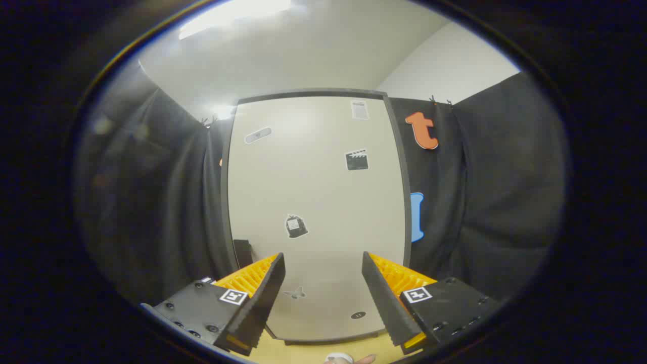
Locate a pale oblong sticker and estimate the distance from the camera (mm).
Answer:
(258, 135), 281 mm

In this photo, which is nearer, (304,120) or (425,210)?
(304,120)

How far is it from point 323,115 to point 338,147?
0.086 metres

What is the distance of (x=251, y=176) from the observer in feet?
0.895

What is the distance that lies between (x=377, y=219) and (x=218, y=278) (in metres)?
0.898

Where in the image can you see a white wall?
(444, 71)

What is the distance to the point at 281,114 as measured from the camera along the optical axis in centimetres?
28.8

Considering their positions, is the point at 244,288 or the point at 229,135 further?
the point at 229,135

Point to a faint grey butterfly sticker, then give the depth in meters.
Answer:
[295, 294], 0.256 meters

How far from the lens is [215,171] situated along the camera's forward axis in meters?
0.732

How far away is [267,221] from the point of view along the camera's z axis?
0.877 feet

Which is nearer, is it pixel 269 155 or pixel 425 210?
pixel 269 155

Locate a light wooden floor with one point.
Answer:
[314, 351]

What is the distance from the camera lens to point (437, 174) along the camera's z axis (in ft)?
2.238

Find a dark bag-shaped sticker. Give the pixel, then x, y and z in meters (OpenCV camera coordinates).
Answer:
[295,226], at (-0.054, 0.074, 0.270)

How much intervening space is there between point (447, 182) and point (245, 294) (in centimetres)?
87.2

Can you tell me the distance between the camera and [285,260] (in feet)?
0.861

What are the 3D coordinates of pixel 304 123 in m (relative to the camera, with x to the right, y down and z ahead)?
(-0.045, -0.141, 0.289)

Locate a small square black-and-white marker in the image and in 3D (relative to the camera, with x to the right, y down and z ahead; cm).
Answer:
(234, 296), at (-5.1, 6.7, 6.0)

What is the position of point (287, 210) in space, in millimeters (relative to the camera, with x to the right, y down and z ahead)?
(-68, 42, 272)

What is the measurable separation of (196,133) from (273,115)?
803 millimetres

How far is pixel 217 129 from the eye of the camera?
0.796m

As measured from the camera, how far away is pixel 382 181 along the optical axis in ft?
0.943
